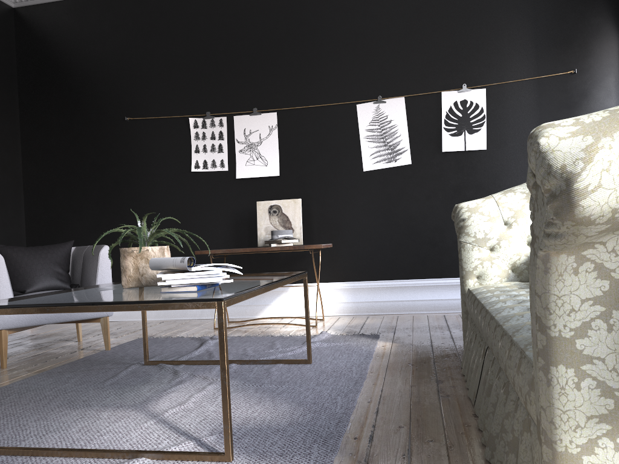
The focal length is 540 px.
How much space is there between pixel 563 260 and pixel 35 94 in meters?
6.26

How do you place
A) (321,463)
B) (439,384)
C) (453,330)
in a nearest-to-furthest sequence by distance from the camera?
1. (321,463)
2. (439,384)
3. (453,330)

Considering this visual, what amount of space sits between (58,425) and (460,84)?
4.37 m

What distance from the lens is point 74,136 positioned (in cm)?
585

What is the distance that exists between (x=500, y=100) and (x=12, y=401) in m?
4.53

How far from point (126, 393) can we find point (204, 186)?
122 inches

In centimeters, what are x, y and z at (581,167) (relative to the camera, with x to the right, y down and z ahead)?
(45, -12, 88)

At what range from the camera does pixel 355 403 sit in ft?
7.90

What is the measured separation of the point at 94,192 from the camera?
5812 mm

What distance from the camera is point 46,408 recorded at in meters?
2.59

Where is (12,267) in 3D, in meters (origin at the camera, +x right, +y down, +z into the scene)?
(-2.19, 0.18, 3.96)

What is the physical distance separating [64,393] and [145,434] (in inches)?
37.7

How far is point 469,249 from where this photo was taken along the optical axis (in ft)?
10.7

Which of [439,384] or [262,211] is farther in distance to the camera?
[262,211]

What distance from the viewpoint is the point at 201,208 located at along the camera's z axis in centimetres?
558

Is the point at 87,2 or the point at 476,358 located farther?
the point at 87,2

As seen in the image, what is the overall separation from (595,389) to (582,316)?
150mm

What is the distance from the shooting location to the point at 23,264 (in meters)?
3.97

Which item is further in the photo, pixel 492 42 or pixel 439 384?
pixel 492 42

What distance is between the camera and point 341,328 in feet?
14.7

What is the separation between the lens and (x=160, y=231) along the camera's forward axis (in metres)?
2.48

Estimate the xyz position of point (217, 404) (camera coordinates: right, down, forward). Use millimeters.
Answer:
(-427, 755, 2499)

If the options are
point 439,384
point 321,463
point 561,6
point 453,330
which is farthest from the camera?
point 561,6
